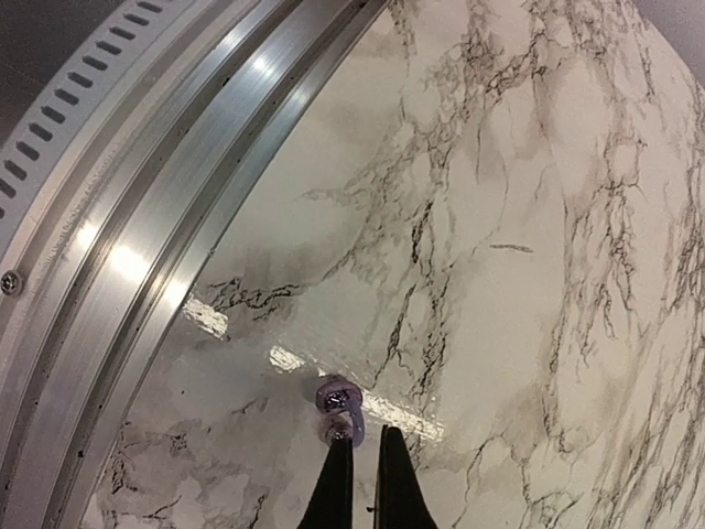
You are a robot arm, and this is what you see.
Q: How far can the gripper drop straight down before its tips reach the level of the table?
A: About 0.055 m.
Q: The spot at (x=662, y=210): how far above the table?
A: About 0.000 m.
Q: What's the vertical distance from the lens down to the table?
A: About 0.152 m.
